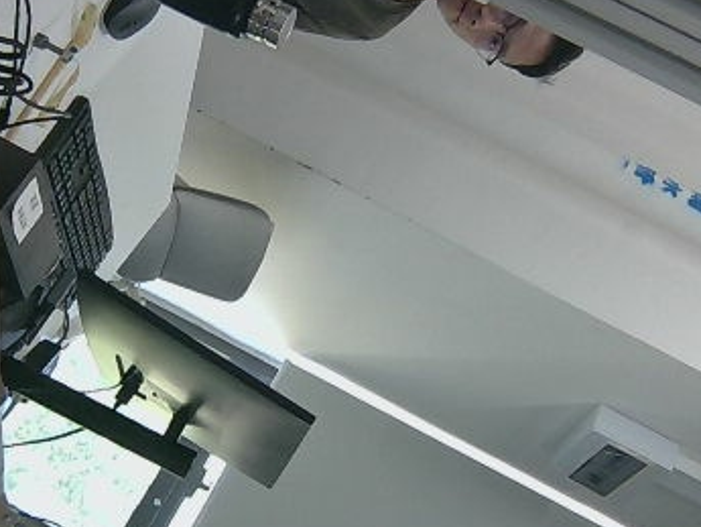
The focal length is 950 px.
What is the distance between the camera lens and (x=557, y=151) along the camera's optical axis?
256.5cm

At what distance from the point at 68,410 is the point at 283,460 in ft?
0.98

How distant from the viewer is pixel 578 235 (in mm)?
2534

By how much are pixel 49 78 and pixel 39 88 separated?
1.7 centimetres

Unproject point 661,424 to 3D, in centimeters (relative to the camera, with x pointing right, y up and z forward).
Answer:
(83.8, -43.6, 261.1)

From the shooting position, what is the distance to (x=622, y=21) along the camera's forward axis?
0.46 meters

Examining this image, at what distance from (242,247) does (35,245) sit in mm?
1389

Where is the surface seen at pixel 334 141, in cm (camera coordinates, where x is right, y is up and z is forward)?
(-4.4, 32.2, 251.4)

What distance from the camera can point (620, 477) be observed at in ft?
8.91

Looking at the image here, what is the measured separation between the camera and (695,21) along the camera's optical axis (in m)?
0.45

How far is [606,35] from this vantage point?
471 millimetres

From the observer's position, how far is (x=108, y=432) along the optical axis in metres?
1.24

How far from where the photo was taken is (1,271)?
106.9cm

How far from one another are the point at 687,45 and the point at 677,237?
226.1 centimetres

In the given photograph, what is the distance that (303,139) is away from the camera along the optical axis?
2496 mm

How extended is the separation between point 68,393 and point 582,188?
173.7cm

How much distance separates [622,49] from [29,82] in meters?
0.55

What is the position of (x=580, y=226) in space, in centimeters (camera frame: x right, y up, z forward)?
(60.2, 9.5, 255.0)
